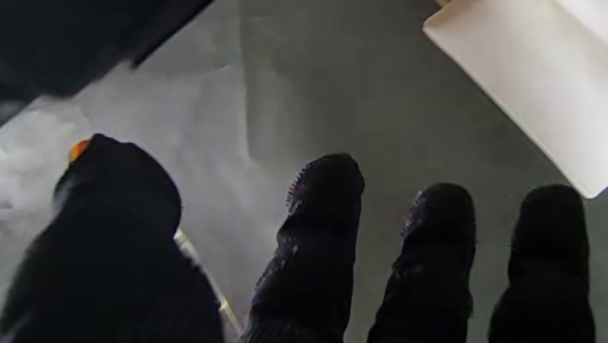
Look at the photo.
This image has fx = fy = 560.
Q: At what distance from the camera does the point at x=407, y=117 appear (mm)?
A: 704 mm
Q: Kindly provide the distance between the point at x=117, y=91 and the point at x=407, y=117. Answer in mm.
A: 448 mm
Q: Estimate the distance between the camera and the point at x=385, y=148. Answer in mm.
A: 706 mm
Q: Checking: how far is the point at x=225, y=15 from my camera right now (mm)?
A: 805 mm
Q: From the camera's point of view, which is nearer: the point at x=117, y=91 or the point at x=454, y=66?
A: the point at x=454, y=66
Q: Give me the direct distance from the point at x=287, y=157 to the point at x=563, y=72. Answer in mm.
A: 363 mm
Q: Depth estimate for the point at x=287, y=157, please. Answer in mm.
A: 746 mm
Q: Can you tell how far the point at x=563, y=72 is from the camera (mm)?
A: 635 mm
